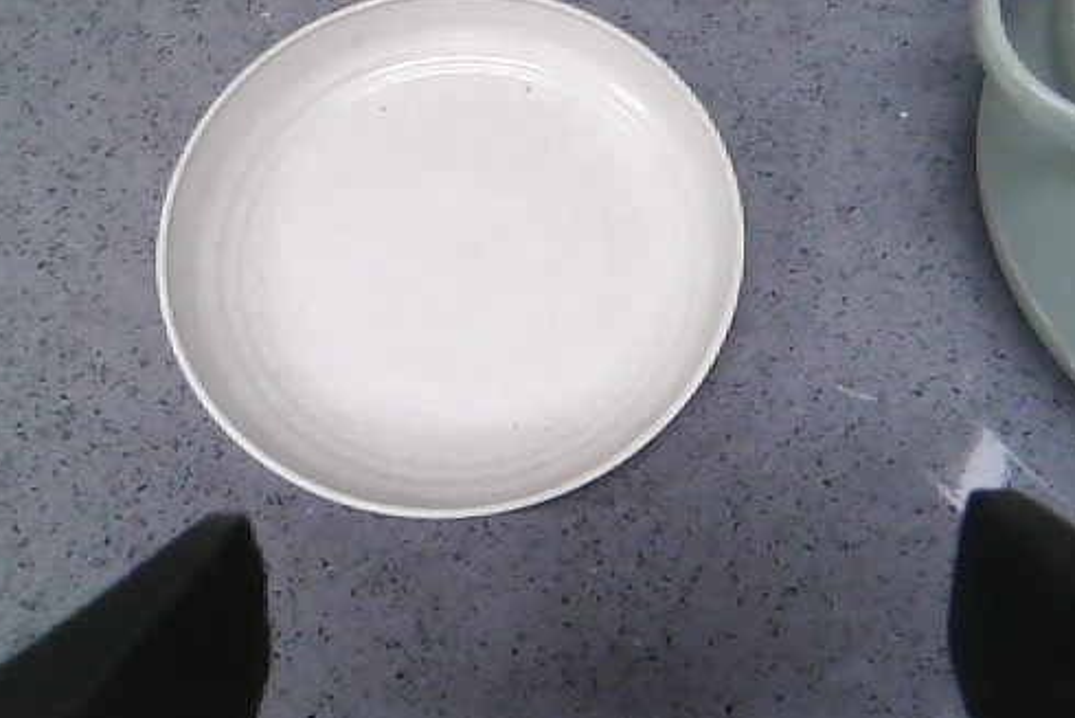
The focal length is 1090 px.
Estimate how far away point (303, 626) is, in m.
0.34
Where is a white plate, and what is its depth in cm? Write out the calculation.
Pixel: (453, 227)
Endpoints: (159, 252), (742, 252)
Span in pixels = 742 - 159 = 583 px
Actual span ~ 19.2 cm
Distance from the camera = focal length * actual span / span in pixels = 1090 * 19.2 / 583 = 35.9 cm
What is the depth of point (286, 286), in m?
0.38
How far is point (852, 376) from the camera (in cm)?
37.9
